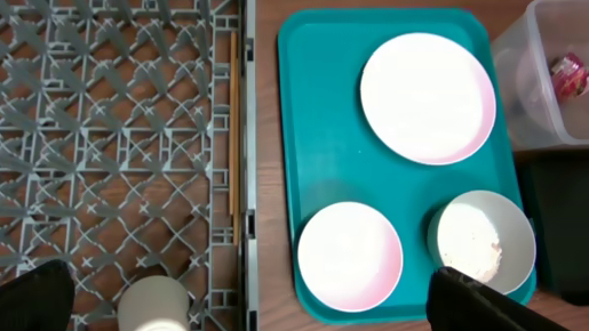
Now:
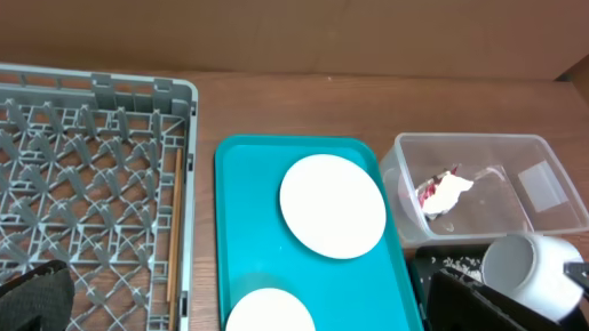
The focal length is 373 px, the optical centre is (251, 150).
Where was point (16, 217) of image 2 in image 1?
[55, 121]
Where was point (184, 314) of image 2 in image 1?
[251, 233]
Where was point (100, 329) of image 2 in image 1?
[159, 240]
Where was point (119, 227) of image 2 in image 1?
[169, 131]
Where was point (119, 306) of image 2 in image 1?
[177, 217]
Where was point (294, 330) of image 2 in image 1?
[377, 248]
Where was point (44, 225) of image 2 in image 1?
[86, 130]
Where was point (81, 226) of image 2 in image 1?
[127, 130]
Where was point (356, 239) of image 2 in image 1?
[451, 139]
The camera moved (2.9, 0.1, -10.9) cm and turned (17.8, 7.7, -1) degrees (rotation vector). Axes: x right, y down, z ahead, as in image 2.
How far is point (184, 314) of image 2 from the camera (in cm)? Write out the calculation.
In image 1: (251, 233)
Lens distortion: small
With the camera's turn undone = (251, 233) rotated by (-17.8, -7.7, 1) degrees = (194, 370)
Parallax in y = 370 − 314 = 56 px
Pixels from centre = 370 − 150 = 220 px
Depth = (focal length × move down − pixels from centre × move ahead) / parallax = (373 × 0.1 − 220 × (-10.9)) / 56 = (37.3 − (-2398)) / 56 = 2435.3 / 56 = 43.5 cm
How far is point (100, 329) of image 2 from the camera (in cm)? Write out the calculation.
In image 1: (159, 240)
Lens distortion: small
With the camera's turn undone = (159, 240) rotated by (-17.8, -7.7, 1) degrees = (83, 383)
Parallax in y = 383 − 329 = 54 px
Pixels from centre = 383 − 150 = 233 px
Depth = (focal length × move down − pixels from centre × move ahead) / parallax = (373 × 0.1 − 233 × (-10.9)) / 54 = (37.3 − (-2539.7)) / 54 = 2577 / 54 = 47.7 cm
